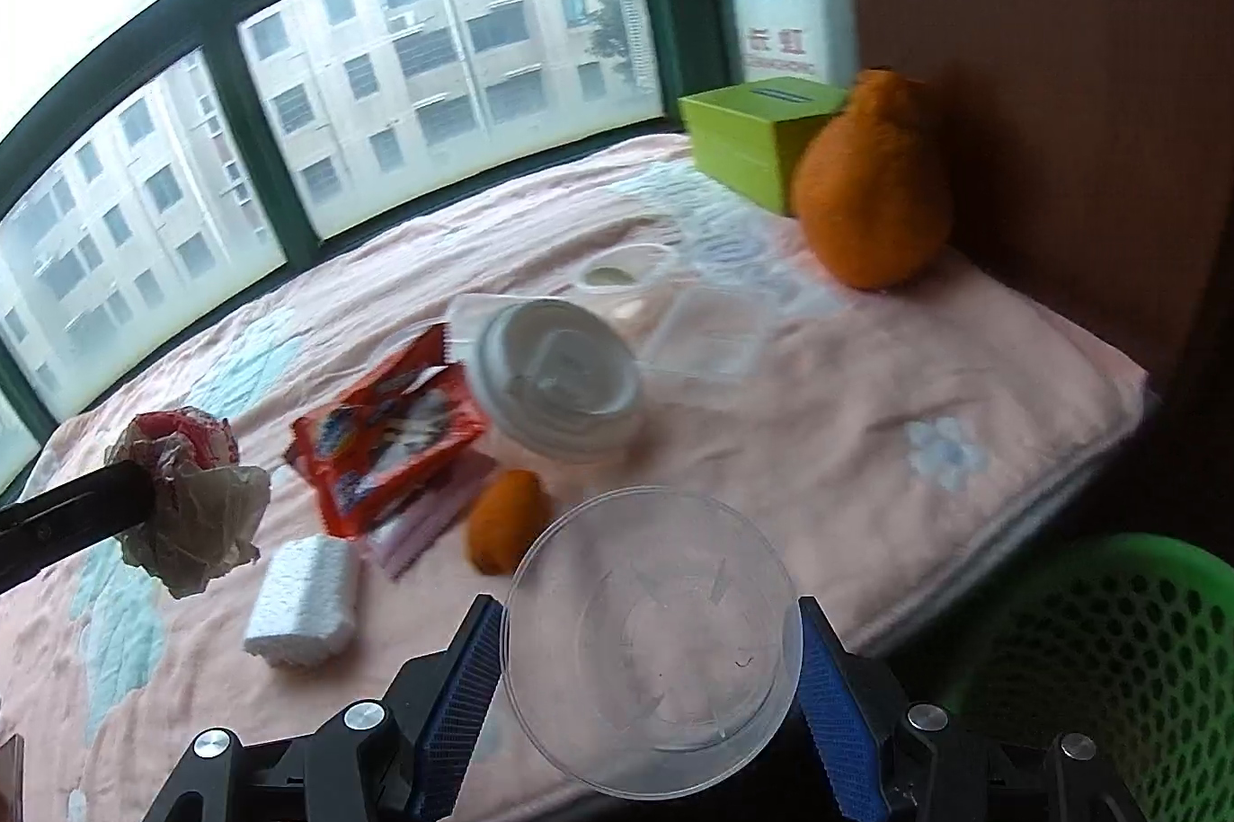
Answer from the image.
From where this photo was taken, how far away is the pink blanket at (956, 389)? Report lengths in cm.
26
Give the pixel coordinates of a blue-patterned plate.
no blue-patterned plate visible
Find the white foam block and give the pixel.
(305, 609)
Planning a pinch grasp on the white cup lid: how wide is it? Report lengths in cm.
9
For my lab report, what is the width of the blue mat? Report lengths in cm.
no blue mat visible
